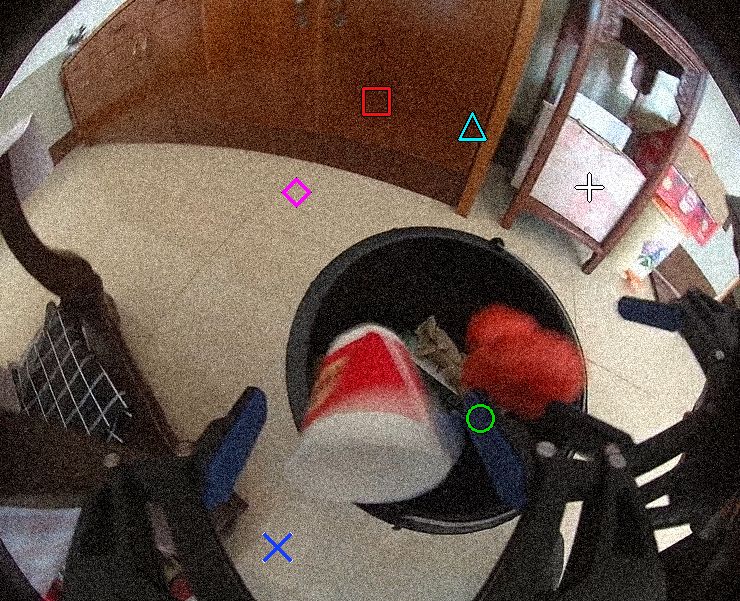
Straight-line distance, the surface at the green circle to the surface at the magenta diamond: 66.3 cm.
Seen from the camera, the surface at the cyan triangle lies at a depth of 44.4 cm.
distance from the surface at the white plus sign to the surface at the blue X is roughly 89.9 cm
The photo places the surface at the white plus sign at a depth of 44.0 cm.
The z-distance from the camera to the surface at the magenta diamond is 62.7 cm.
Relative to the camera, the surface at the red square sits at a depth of 47.8 cm.
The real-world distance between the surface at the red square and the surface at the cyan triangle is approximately 21.0 cm.
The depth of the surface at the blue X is 28.0 cm.
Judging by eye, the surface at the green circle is 9.1 cm from the camera.
